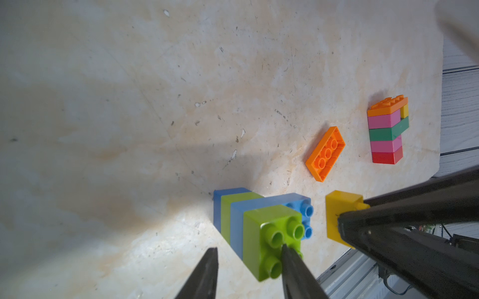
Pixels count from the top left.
**Question:** Horizontally speaking, is the orange oblong plastic brick at pixel (321, 160) right of the tool tip? Yes or no?
**Answer:** yes

**Question:** Which side of the fingers is the blue brick at pixel (218, 193) on, and how far over? Roughly is fine.
**Answer:** Should be 1 inch left.

**Question:** Along the gripper's axis, how far is the orange oblong plastic brick at pixel (321, 160) ahead of the jaws? Roughly is fine.
**Answer:** Estimated 5 inches.

**Question:** The blue brick at pixel (218, 193) is how far from the camera? Roughly is fine.
**Answer:** Maybe 6 inches.

